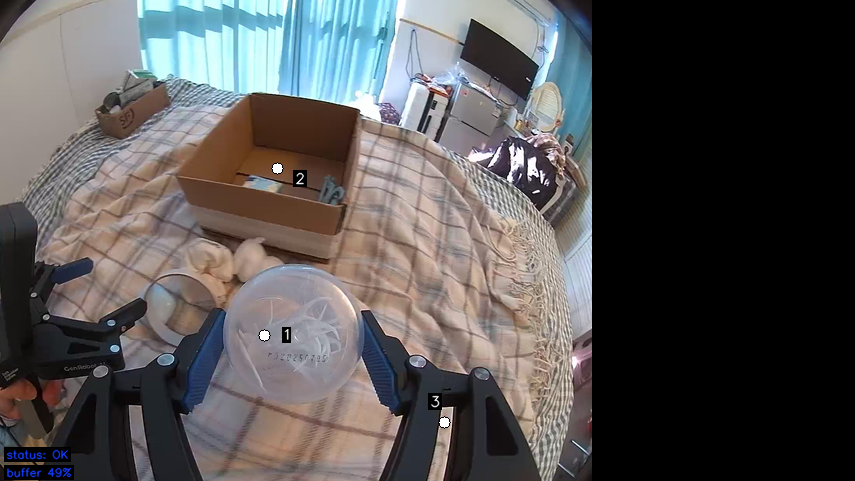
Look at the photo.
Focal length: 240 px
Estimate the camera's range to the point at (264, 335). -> 9.0 cm
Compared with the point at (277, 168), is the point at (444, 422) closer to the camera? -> yes
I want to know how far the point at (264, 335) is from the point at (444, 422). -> 22.4 cm
